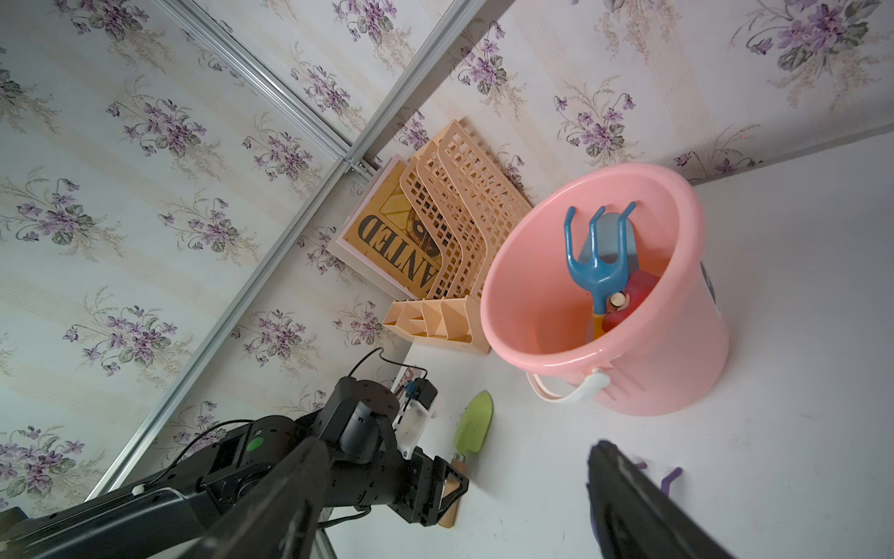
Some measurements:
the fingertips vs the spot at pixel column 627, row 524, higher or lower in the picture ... higher
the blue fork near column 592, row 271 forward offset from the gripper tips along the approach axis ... 261 millimeters
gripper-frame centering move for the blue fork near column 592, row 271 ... 159 millimeters to the right, 66 millimeters down
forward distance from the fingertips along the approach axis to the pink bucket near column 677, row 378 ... 154 millimeters
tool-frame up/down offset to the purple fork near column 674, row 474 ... 196 millimeters down
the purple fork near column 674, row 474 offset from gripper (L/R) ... 207 millimeters to the right
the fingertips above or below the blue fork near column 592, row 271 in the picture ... below
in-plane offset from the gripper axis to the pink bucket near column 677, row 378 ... 202 millimeters to the right, 114 millimeters down
